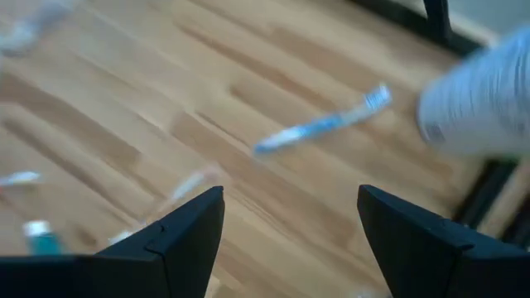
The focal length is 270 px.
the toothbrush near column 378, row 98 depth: 34.2 centimetres
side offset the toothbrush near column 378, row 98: Right by 12.7 centimetres
